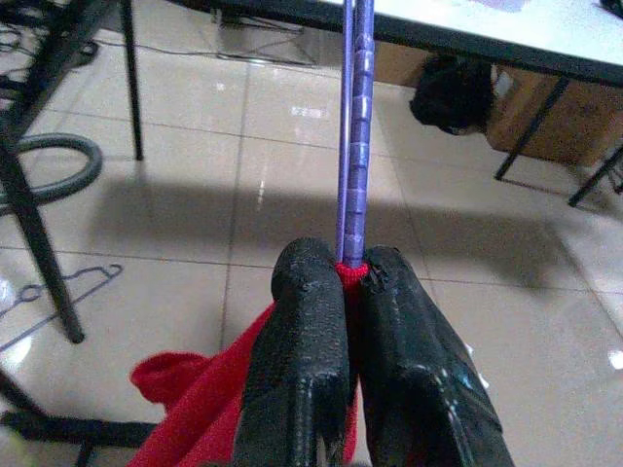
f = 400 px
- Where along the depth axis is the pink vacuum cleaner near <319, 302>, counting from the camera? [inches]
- can't see any pink vacuum cleaner
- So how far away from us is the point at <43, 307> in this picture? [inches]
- about 33.1 inches
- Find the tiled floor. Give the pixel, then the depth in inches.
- <244, 194>, 46.5 inches
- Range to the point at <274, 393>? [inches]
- about 2.2 inches
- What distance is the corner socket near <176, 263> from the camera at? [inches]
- no corner socket in view
